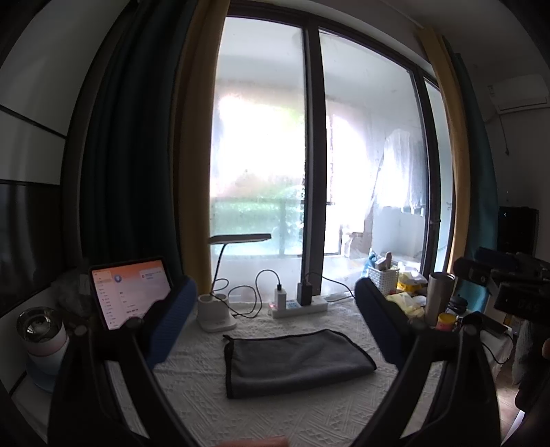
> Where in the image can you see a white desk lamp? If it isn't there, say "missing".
column 216, row 313
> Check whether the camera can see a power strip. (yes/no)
Yes
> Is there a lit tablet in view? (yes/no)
Yes
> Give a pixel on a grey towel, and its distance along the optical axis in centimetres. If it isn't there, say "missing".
column 295, row 358, 39.4 centimetres
